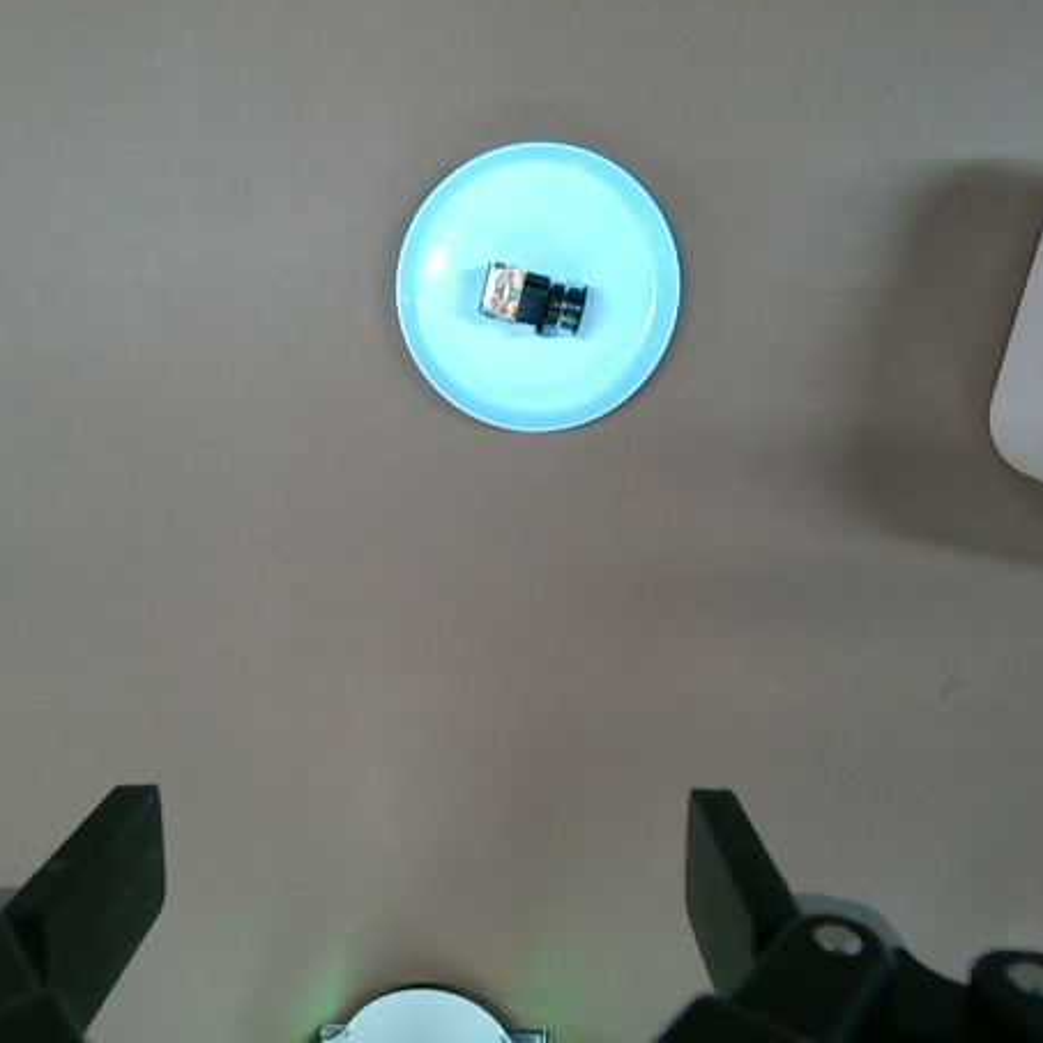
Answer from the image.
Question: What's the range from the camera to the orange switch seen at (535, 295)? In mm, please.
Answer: The orange switch seen at (535, 295) sits about 574 millimeters away.

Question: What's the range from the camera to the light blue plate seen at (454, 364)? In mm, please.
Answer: The light blue plate seen at (454, 364) sits about 607 millimeters away.

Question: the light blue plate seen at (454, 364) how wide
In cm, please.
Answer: It measures about 18.8 centimeters.

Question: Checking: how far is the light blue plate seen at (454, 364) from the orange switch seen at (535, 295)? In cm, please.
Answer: Roughly 7.4 centimeters.

